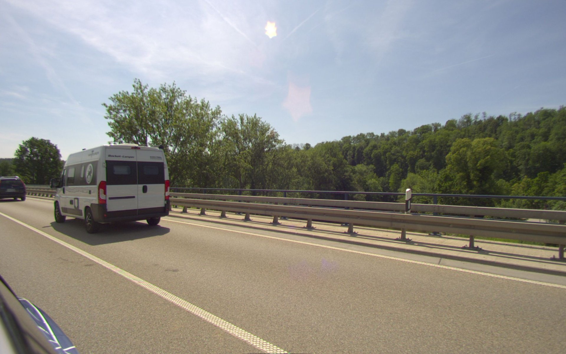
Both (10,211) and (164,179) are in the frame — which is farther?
(10,211)

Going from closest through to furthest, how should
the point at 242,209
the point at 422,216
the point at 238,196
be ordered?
the point at 422,216 → the point at 242,209 → the point at 238,196

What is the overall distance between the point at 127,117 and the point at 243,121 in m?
32.5

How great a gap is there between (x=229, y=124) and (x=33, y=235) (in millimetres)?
52906

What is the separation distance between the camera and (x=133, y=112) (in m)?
49.9

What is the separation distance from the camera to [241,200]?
10.3 meters

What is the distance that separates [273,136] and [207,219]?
2475 inches

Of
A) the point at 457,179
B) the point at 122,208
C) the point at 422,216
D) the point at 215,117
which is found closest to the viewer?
the point at 422,216

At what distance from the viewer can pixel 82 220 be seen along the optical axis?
8853mm

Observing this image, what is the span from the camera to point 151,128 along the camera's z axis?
146 feet

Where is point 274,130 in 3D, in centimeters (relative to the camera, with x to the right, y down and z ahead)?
(-113, -1077, 7229)

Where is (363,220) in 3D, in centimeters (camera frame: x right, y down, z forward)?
(203, 103, 705)

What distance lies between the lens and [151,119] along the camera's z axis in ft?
129

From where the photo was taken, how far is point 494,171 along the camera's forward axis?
7643 centimetres

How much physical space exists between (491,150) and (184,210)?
8901cm

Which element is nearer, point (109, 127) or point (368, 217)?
point (368, 217)

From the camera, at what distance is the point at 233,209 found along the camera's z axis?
10180 mm

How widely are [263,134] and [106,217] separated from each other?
6310 cm

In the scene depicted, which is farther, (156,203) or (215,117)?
(215,117)

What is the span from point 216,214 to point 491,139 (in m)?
90.2

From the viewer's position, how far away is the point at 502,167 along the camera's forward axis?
73.9m

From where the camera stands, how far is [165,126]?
131 feet

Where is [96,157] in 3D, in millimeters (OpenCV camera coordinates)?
(-4945, -488, 7986)
